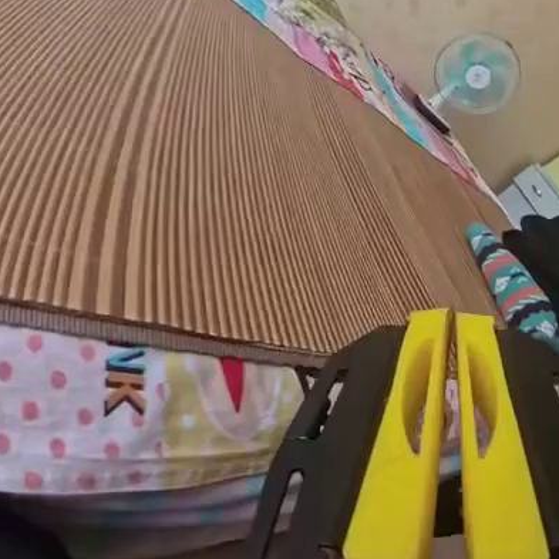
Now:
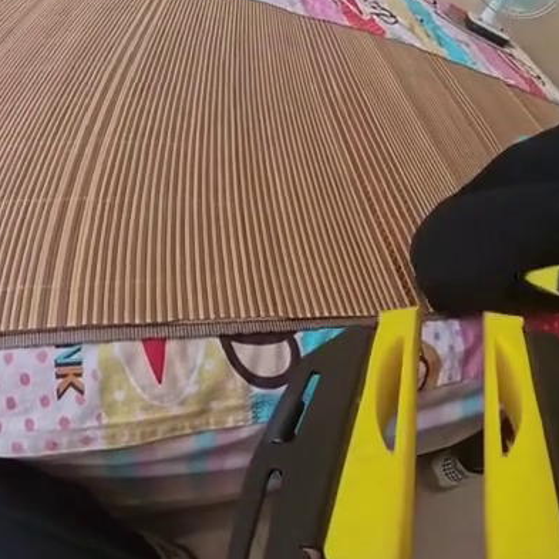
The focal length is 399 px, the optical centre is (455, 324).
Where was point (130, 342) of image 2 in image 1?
[204, 356]
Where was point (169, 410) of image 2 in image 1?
[242, 445]
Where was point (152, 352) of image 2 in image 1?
[230, 373]
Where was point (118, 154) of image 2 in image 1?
[165, 132]
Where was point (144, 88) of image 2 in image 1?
[182, 73]
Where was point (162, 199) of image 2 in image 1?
[217, 201]
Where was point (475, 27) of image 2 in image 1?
[424, 110]
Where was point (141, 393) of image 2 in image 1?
[214, 421]
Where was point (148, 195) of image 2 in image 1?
[202, 191]
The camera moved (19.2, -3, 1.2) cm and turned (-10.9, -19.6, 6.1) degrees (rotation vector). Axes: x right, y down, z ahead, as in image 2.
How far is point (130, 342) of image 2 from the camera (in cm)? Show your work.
In image 1: (204, 356)
Lens distortion: too large to triangulate
Depth ≈ 26.5 cm
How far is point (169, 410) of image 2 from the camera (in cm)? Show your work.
In image 1: (242, 445)
Lens distortion: too large to triangulate
Depth ≈ 28.0 cm
